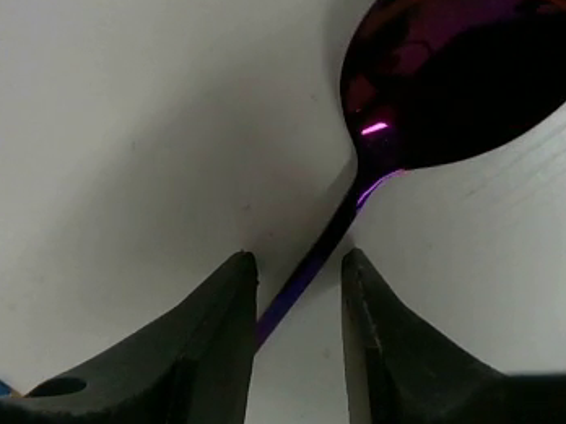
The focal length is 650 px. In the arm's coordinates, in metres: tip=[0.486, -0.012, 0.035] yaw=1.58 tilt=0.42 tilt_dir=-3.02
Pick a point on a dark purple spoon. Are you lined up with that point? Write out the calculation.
Dark purple spoon: at (488, 34)
Spot straight below the gripper: (298, 260)
Offset right in the picture ≈ 0.037 m
Offset up in the picture ≈ 0.056 m
Picture right, in the arm's axes = (cos(yaw), sin(yaw)) = (cos(1.58), sin(1.58)) = (-0.009, 1.000)
Picture up, in the arm's axes = (-sin(yaw), cos(yaw)) = (-1.000, -0.009)
Move = offset right * picture right + offset up * picture up = 0.037 * (-0.009, 1.000) + 0.056 * (-1.000, -0.009) = (-0.056, 0.036) m
Target = tip + move = (0.486, -0.012) + (-0.056, 0.036) = (0.430, 0.024) m
Distance to move = sqrt((-0.056)^2 + 0.036^2) = 0.067 m
Lined up (within 0.02 m)? 0.067 >= 0.02, so no
